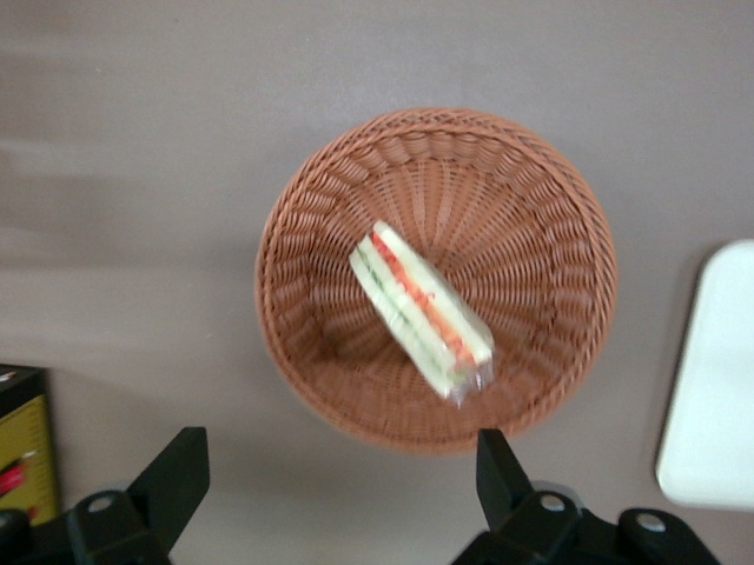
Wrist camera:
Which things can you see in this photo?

Wicker basket, wrapped sandwich, white rounded object, yellow-and-black item, black gripper fingers

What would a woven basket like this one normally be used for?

Holding or serving food and small items

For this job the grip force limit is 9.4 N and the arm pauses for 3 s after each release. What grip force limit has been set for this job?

9.4 N

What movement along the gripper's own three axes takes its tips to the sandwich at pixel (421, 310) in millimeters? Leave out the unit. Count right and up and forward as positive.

[+43, +8, +176]

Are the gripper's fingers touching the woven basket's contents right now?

No, the fingers aren't touching anything inside the basket.

